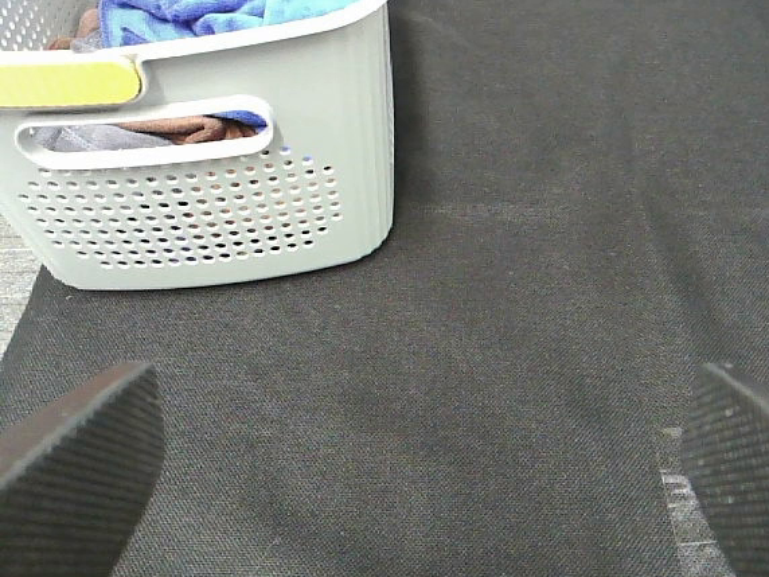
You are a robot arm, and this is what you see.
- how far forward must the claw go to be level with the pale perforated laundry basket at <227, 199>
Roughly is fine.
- 255 mm.
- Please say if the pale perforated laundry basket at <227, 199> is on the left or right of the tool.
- Left.
